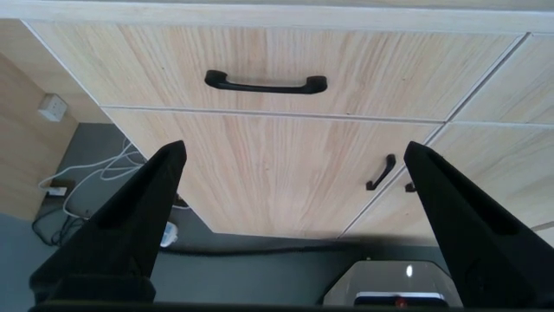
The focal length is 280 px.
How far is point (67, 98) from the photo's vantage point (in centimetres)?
105.1

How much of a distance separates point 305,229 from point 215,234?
0.335 meters

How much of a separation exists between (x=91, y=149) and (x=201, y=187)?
0.780 m

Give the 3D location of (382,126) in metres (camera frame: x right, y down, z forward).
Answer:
(0.133, -0.042, 0.364)

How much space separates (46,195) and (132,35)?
42.50 inches

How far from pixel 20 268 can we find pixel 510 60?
133.3 centimetres

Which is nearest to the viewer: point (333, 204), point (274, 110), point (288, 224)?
point (274, 110)

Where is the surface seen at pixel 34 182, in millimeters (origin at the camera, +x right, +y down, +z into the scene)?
(-839, 78, 1002)

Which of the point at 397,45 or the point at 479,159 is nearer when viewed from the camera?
the point at 397,45

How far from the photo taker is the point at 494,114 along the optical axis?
332mm

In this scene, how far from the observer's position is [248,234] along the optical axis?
930mm

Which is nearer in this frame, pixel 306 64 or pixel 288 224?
pixel 306 64

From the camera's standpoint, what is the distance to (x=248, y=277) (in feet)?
3.058

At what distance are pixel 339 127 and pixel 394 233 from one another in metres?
0.599

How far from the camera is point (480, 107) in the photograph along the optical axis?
322mm

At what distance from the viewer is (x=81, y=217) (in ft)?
3.318

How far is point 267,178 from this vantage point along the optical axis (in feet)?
1.748

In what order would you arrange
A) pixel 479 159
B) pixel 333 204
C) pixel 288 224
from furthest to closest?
pixel 288 224 > pixel 333 204 > pixel 479 159

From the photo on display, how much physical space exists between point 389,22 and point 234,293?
35.09 inches

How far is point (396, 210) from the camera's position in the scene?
0.652 m

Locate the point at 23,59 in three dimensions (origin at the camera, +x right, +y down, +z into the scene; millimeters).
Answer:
(-786, -312, 903)

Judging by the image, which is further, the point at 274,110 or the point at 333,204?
the point at 333,204

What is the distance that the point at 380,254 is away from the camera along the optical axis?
3.188 feet
